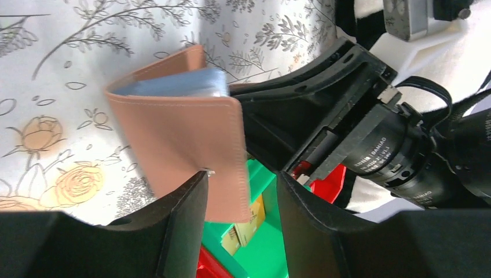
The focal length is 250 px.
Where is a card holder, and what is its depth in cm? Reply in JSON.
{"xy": [183, 130], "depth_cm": 13.2}
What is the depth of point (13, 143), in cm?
12.1
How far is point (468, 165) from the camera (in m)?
0.15
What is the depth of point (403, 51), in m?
0.15
